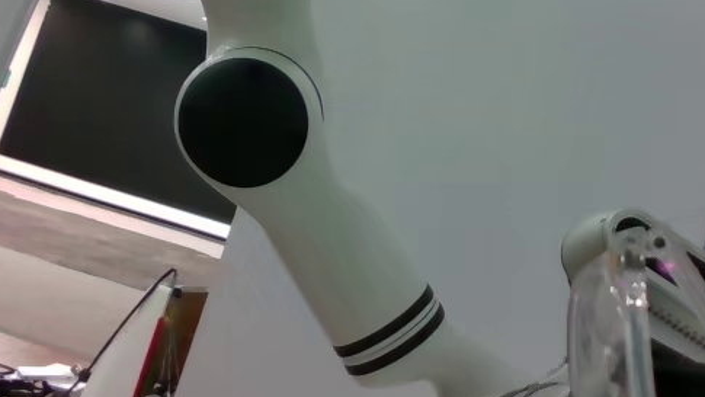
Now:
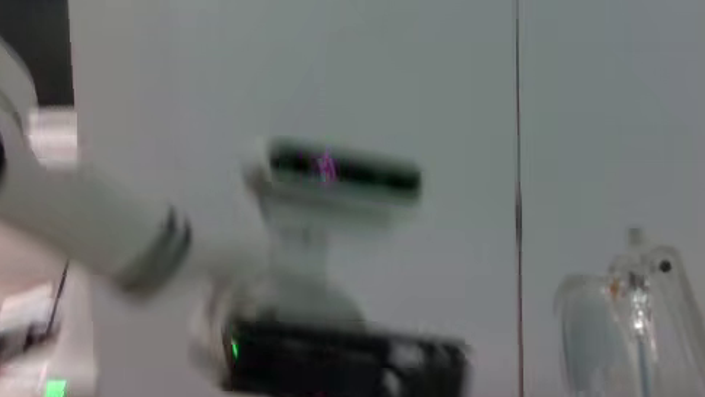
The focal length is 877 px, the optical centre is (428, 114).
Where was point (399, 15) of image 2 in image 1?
[582, 198]
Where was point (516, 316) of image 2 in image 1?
out of view
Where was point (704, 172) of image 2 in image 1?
out of view
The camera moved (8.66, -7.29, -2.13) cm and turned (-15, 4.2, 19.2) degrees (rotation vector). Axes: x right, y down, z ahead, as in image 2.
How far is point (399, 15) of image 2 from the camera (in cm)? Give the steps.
Match in image 1: (582, 198)
Lens distortion: small
Corrected for the turn = (582, 198) rotated by (15, -4.2, -19.2) degrees = (500, -74)
Parallax in x = 500 - 399 = 101 px
Pixels from centre = 500 - 428 = 72 px
Depth = (focal length * move right - pixels from centre * move ahead) / parallax = (877 * 8.66 - 72 * (-2.13)) / 101 = (7594.82 - (-153.36)) / 101 = 7748.18 / 101 = 76.7 cm
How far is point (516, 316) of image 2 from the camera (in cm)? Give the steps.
Match in image 1: out of view, so can't triangulate
Depth by eye ~ 82.0 cm
